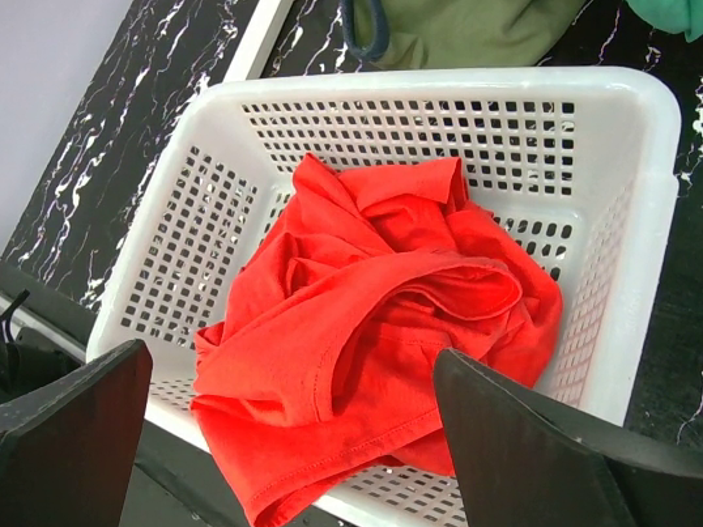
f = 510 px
- Turning the picture 90 degrees anticlockwise into portrait, which half would hold the white basket at (567, 149), the bottom or top?
- Top
- Splitting the image down the middle and listing items per half, on which half's list, right or left, does the white basket at (567, 149) appear?
- Right
